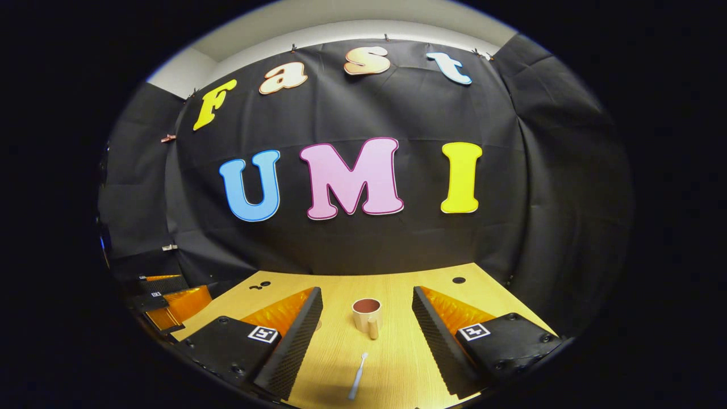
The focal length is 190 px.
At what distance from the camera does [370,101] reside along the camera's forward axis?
1.926ft

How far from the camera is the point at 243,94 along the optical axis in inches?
21.48

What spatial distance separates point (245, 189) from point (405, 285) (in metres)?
0.785

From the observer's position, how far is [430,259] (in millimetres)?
719

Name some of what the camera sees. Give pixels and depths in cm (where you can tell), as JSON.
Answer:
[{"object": "cup", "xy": [367, 314], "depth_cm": 36.0}, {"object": "desktop", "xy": [397, 272], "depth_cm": 74.3}, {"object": "toothbrush", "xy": [358, 376]}]

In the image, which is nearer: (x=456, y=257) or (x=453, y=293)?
(x=453, y=293)

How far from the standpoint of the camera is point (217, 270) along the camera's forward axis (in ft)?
2.275

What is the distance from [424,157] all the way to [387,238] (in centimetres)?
38.3

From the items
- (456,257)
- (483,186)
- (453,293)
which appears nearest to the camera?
(453,293)

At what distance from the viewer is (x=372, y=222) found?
682mm

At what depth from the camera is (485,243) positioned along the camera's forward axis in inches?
27.03

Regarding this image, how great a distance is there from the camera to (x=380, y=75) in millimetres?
558

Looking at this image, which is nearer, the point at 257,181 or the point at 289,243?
the point at 257,181

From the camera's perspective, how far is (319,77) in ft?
1.822

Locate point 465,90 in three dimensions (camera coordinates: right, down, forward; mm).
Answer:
(454, -604, 553)

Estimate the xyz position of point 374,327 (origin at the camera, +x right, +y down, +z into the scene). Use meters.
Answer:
(0.023, 0.314, 0.343)

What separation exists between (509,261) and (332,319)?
0.905 meters

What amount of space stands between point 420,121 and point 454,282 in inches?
27.66
